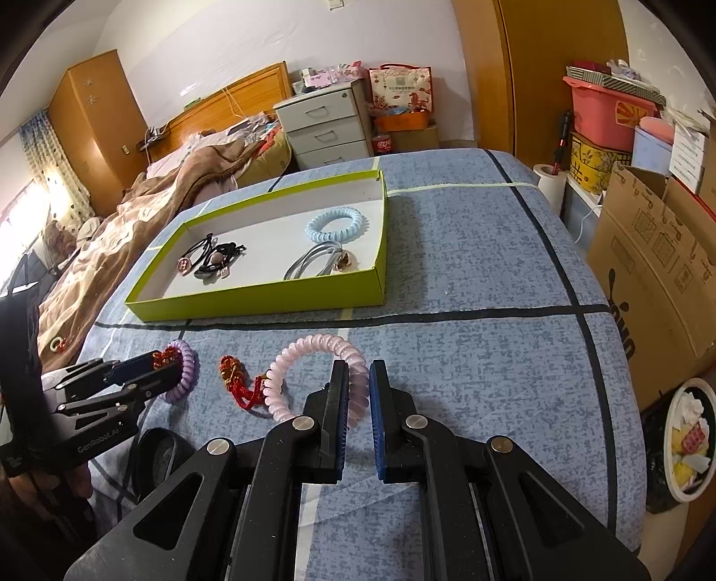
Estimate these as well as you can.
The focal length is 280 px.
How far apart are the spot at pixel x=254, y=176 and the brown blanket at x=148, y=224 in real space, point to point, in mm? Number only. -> 496
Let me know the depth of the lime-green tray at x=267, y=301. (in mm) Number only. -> 185
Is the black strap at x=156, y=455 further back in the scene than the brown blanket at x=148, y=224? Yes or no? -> No
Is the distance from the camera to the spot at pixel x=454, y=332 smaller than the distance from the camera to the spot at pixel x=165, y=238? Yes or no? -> Yes
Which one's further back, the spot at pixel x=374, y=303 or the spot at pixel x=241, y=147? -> spot at pixel x=241, y=147
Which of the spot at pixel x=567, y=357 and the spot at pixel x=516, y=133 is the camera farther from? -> spot at pixel x=516, y=133
